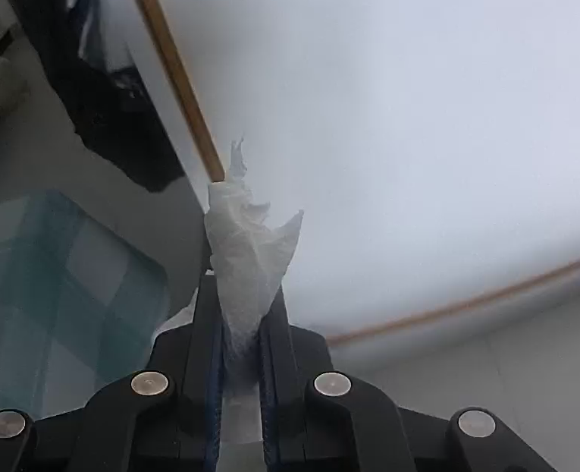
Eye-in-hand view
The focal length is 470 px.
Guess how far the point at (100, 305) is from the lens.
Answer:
43.1 cm.
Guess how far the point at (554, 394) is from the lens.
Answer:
54.6 cm.
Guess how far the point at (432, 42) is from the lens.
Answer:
28.7 cm.
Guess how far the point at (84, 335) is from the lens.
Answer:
39.7 cm.
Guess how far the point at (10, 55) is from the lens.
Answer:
194.8 cm.
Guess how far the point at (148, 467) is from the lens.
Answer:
6.8 cm.
